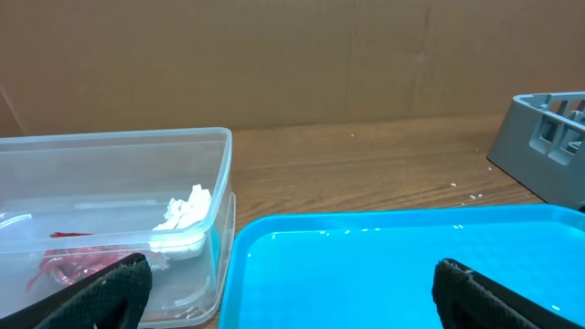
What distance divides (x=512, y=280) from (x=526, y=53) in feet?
1.787

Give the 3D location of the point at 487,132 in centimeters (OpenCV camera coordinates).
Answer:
(38.3, -6.3, 57.9)

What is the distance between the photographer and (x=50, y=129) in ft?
1.918

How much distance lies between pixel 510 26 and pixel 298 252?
2.022ft

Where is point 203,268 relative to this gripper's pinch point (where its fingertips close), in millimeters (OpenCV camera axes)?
(-72, 50, 146)

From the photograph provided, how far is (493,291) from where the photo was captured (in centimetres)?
7.0

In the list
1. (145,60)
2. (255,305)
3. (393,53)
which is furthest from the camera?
(393,53)

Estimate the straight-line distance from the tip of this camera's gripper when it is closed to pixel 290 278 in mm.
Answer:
210

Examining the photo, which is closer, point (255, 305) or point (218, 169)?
point (255, 305)

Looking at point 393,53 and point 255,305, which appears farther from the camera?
point 393,53

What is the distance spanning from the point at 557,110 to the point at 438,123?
19.3cm

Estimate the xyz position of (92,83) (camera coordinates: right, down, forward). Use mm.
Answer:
(-374, -153, 550)

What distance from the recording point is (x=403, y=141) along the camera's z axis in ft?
1.817

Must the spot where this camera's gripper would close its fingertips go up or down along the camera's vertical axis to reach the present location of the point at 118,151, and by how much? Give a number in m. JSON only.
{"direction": "up", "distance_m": 0.050}

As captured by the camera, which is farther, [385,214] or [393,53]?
[393,53]

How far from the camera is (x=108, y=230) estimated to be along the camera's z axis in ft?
1.156

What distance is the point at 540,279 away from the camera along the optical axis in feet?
0.933

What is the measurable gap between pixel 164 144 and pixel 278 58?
0.985 feet

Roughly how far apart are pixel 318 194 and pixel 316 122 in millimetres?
256

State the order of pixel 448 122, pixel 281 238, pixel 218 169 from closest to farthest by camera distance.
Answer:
pixel 281 238
pixel 218 169
pixel 448 122

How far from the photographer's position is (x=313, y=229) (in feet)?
1.138

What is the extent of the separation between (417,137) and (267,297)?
0.432 metres

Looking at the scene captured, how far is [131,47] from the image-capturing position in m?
0.526

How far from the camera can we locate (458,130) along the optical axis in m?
0.594

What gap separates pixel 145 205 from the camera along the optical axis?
0.392 m

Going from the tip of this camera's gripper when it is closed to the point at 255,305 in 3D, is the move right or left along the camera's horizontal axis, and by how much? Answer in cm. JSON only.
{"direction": "left", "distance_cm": 3.3}

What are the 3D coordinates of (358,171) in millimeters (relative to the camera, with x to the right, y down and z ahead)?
(104, 10, 467)
